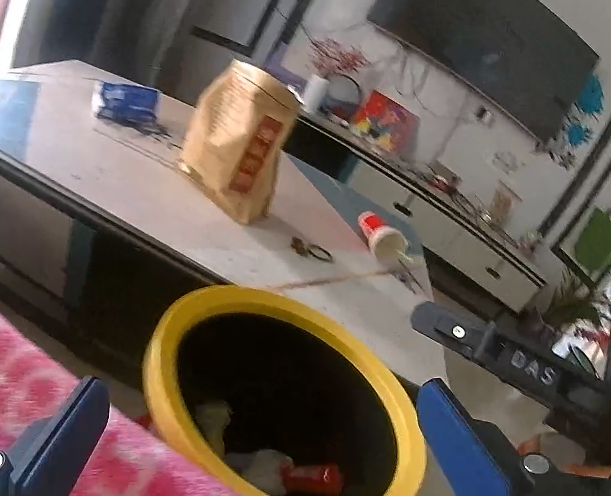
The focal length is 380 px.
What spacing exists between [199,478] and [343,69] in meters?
2.092

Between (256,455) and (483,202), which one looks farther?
(483,202)

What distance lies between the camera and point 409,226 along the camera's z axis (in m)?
1.177

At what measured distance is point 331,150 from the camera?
5.933 feet

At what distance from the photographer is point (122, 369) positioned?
0.688 metres

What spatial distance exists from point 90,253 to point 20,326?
1.225ft

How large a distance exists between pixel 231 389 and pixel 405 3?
2067 mm

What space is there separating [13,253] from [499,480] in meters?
0.820

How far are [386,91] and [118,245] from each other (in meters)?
1.867

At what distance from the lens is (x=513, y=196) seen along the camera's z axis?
2080 millimetres

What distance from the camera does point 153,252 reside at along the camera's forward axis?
521 mm

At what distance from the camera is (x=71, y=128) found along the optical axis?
66.4 centimetres

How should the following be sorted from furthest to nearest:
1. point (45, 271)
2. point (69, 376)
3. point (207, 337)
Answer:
point (45, 271) → point (207, 337) → point (69, 376)

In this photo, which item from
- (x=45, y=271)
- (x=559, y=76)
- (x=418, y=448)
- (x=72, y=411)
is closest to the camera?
(x=72, y=411)

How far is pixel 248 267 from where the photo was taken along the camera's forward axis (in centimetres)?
58.2

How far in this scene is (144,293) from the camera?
0.561 m

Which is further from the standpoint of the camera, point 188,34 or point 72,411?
point 188,34

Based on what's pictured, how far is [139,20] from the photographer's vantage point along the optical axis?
1.641 m

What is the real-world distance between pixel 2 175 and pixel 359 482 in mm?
722

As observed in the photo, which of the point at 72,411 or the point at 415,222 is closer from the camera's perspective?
the point at 72,411

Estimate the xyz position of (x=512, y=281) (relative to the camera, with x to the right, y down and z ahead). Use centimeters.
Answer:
(116.7, 16.4, 192.0)

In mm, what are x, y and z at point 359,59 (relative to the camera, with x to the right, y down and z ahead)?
(320, -1054, 1942)

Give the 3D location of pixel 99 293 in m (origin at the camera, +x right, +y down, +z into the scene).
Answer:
(-0.353, 0.074, 0.587)
